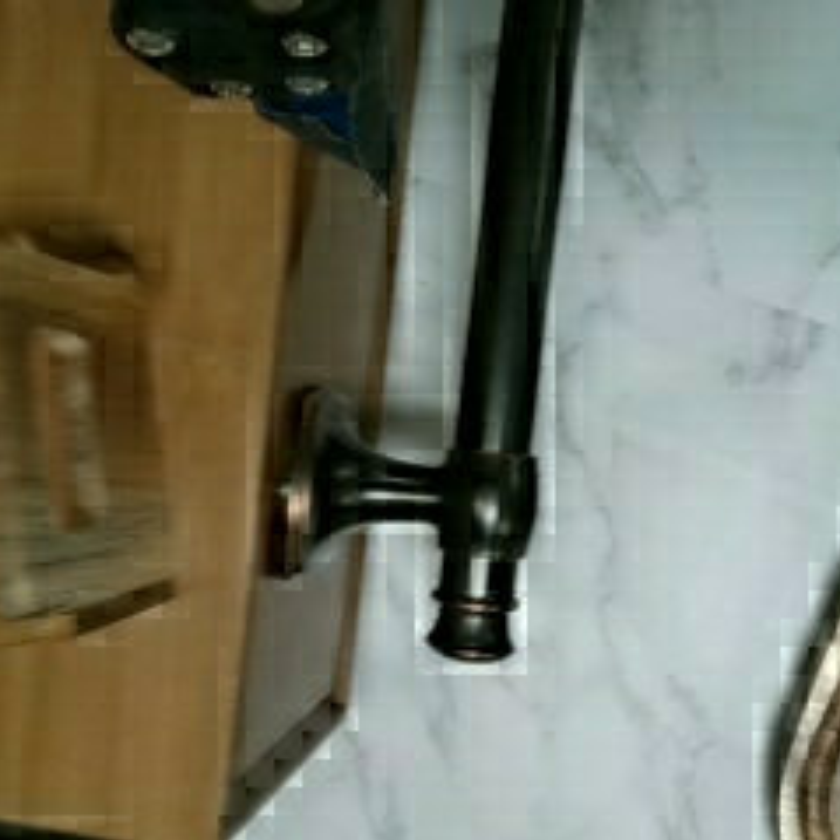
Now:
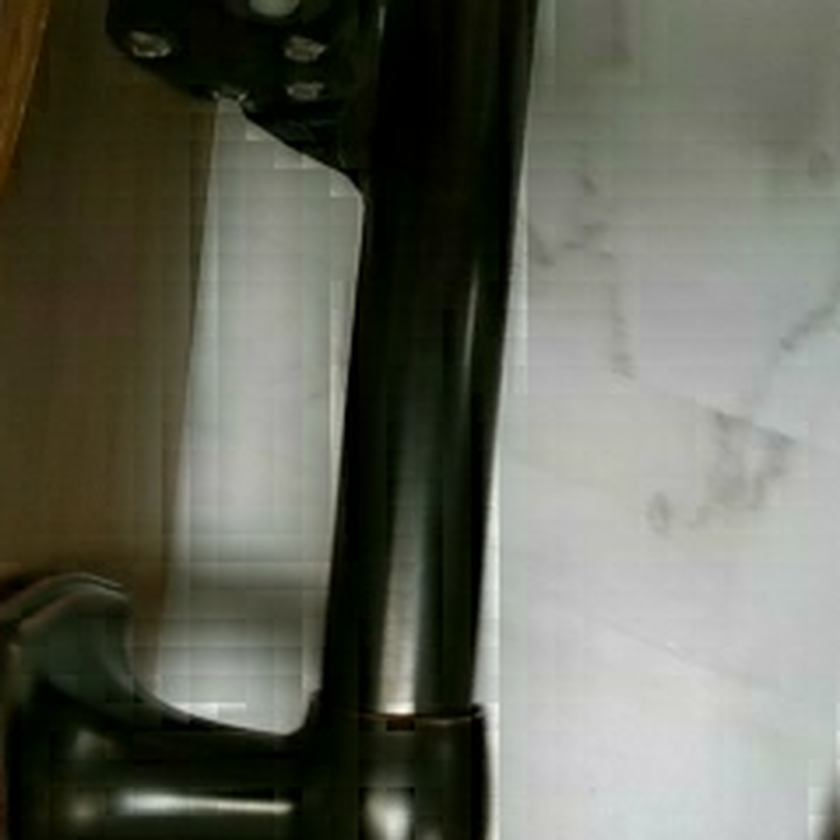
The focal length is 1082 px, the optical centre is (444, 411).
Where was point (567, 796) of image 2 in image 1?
[672, 545]
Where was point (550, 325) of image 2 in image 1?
[666, 253]
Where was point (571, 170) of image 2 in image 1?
[681, 151]
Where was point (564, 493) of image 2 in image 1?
[673, 360]
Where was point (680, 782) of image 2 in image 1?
[743, 537]
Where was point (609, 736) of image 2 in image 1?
[699, 509]
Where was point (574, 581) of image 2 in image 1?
[679, 415]
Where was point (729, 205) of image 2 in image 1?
[785, 173]
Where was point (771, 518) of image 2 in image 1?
[806, 375]
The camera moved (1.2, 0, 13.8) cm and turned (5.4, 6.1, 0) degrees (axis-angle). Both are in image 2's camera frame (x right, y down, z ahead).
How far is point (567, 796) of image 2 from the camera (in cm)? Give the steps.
In image 1: (672, 545)
Lens distortion: small
Without the rotation = (672, 545) rotated by (-5.4, -6.1, 0) degrees = (557, 647)
Parallax in y = 647 - 796 = -149 px
Pixels from centre = 647 - 411 = 236 px
Depth = (focal length × move down - pixels from centre × move ahead) / parallax = (1082 × 0 - 236 × 13.8) / (-149) = (0 - 3256.8) / (-149) = -3256.8 / (-149) = 21.9 cm
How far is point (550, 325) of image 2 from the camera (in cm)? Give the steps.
In image 1: (666, 253)
Lens distortion: small
Without the rotation = (666, 253) rotated by (-5.4, -6.1, 0) degrees = (547, 358)
Parallax in y = 358 - 325 = 33 px
Pixels from centre = 358 - 411 = -53 px
Depth = (focal length × move down - pixels from centre × move ahead) / parallax = (1082 × 0 - (-53) × 13.8) / 33 = (0 - (-731.4)) / 33 = 731.4 / 33 = 22.2 cm
